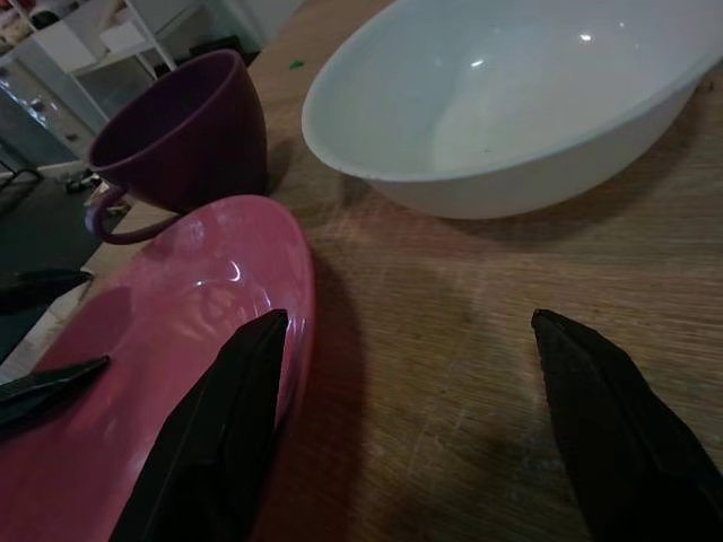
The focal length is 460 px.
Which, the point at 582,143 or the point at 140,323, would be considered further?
the point at 140,323

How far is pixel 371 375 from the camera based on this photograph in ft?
0.450

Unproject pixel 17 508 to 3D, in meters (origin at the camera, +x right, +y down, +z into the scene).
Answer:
(-0.127, 0.091, 0.168)

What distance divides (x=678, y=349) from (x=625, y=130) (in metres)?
0.052

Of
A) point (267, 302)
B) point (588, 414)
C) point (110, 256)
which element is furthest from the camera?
point (110, 256)

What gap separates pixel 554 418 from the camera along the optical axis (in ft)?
0.300

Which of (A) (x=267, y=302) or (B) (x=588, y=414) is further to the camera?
(A) (x=267, y=302)

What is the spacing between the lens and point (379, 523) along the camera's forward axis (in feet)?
0.358

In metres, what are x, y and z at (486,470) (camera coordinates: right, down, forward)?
(0.029, 0.049, 0.106)

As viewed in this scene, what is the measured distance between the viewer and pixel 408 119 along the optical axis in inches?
7.71

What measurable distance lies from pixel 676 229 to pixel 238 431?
12.2 cm

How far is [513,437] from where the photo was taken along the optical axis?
0.356 feet

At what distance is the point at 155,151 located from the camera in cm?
18.3

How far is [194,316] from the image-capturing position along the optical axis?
19.9 centimetres

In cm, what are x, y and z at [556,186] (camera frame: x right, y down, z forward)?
(5.0, -2.0, 11.8)

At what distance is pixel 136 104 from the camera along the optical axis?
0.251 metres

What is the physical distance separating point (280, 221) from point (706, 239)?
5.08 inches

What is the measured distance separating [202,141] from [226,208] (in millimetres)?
29

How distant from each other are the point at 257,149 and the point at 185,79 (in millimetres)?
74

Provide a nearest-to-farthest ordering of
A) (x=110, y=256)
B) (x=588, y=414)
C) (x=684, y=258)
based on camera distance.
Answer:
(x=588, y=414) → (x=684, y=258) → (x=110, y=256)

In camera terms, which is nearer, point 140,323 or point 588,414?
point 588,414

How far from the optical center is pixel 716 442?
9.3 cm

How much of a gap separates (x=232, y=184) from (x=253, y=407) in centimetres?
15.6
